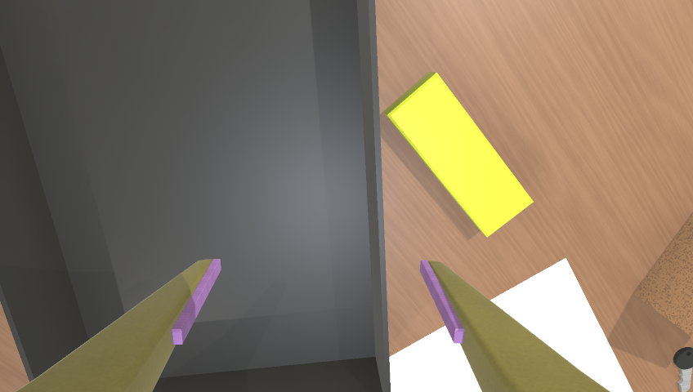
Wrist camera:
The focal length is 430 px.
closer to viewer the bin seen at (194, 175) vs the key seen at (685, 367): The bin
sensor-to-point at (34, 305) distance: 24cm
line length the key seen at (685, 367) to the bin seen at (194, 175): 39cm
the point at (306, 95) z distance from camera: 25cm
the block seen at (458, 153) distance from lens: 25cm
the point at (451, 361) camera range: 32cm
